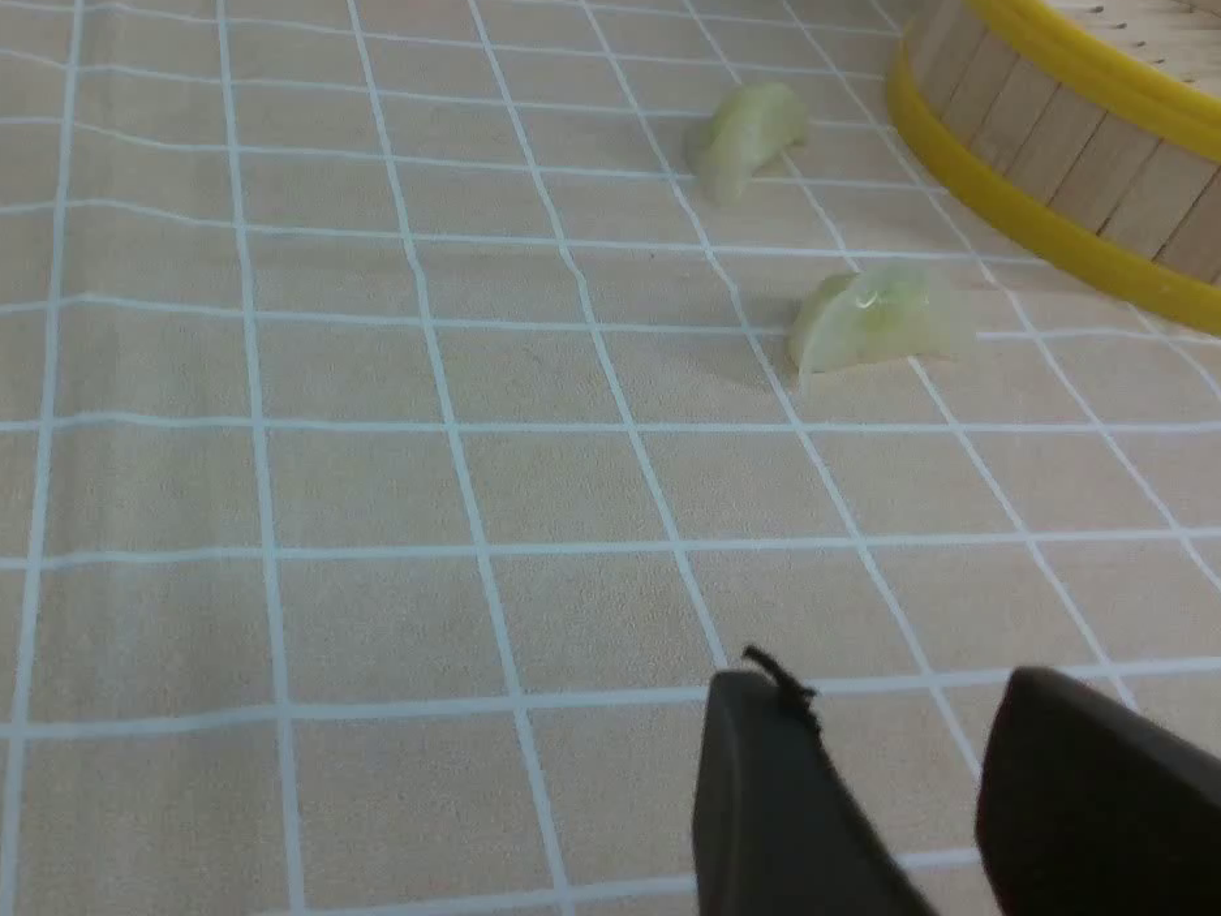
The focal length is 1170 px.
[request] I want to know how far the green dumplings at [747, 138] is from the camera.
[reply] The green dumplings at [747, 138] sits about 42.3cm away.
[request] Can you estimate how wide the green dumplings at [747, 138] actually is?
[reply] Around 2.8cm across.
